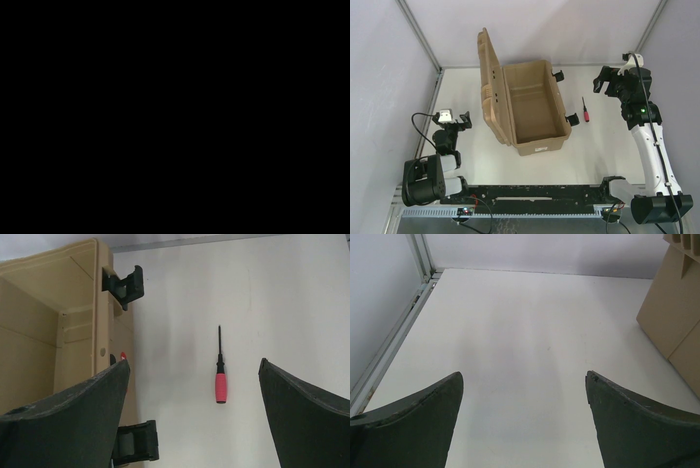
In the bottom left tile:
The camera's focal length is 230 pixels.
the screwdriver @ x=220, y=382 L-R distance from jaws: 2 inches to the right.
camera depth of the screwdriver @ x=220, y=382: 17 inches.
